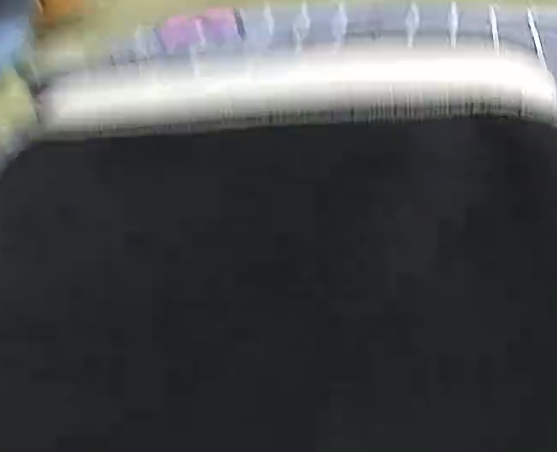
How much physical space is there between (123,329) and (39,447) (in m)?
0.050

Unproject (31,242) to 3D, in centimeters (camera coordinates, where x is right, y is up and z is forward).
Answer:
(-11.6, -0.2, 23.0)

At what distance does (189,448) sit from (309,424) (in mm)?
35

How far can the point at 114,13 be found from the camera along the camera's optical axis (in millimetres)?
874

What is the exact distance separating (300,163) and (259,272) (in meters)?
0.059

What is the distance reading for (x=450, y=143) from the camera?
20.7 centimetres

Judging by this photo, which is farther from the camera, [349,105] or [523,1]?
[523,1]

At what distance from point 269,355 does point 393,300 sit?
43 millimetres

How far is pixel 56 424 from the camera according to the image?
0.504ft

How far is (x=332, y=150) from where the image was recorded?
221mm

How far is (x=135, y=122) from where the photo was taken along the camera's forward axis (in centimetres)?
28.1

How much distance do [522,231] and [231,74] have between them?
0.177m

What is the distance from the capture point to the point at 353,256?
178 mm

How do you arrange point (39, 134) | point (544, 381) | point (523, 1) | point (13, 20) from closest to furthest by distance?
point (544, 381) → point (39, 134) → point (523, 1) → point (13, 20)

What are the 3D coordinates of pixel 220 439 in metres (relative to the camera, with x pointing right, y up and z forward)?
(-0.017, -0.059, 0.139)

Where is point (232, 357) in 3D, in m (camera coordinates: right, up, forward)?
(-0.015, -0.040, 0.159)

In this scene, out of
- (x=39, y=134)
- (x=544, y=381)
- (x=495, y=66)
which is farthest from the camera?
(x=39, y=134)

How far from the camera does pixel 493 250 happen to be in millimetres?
167

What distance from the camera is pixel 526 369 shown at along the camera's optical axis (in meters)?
0.136

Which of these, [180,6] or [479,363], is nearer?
[479,363]

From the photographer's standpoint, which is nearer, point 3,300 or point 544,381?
point 544,381

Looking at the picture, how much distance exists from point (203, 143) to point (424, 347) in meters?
0.148

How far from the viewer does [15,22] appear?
0.743m
